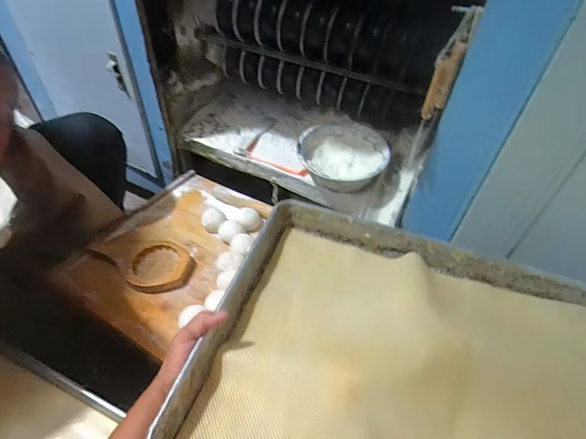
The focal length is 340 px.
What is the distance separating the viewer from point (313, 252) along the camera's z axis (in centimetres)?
55.8

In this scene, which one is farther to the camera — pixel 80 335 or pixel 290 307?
pixel 80 335

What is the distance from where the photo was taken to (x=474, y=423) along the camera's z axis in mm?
379

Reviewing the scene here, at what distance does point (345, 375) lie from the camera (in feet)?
1.265

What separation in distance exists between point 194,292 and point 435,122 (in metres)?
0.547

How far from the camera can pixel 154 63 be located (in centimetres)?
78.8

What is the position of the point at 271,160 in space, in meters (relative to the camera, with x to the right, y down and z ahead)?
(-0.055, -0.151, 0.874)

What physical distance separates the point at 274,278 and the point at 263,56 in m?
0.581

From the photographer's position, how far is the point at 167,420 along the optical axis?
0.326 meters

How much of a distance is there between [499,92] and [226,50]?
24.92 inches

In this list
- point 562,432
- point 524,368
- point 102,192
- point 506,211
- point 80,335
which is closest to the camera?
point 562,432

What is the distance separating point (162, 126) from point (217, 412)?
74.3cm

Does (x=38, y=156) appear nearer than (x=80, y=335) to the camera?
Yes

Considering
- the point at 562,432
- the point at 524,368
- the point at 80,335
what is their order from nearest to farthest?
the point at 562,432 < the point at 524,368 < the point at 80,335

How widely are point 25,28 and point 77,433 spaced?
1019mm

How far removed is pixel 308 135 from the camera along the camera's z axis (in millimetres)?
816

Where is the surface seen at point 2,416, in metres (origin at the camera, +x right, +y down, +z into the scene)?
(-0.412, 0.279, 0.482)

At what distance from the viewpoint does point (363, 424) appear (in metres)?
0.357

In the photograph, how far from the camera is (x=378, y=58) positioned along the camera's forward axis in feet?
2.163

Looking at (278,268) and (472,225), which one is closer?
(278,268)

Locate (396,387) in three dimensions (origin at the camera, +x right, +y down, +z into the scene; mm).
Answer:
(117, 190, 384)

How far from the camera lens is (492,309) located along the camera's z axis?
50.0 cm

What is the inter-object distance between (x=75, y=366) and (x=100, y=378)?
0.215 feet
